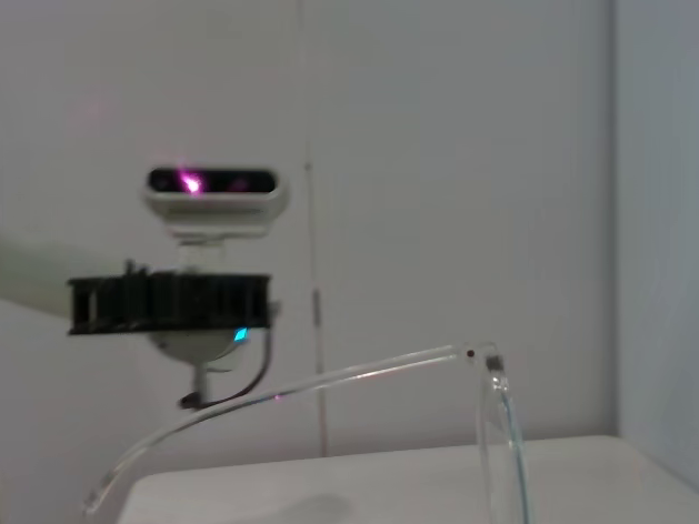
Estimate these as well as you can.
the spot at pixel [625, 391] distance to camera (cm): 87.6
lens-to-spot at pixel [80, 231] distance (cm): 78.4
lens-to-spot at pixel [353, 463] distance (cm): 84.0
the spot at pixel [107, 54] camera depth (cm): 75.0
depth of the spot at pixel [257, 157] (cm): 79.4
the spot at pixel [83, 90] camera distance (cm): 75.4
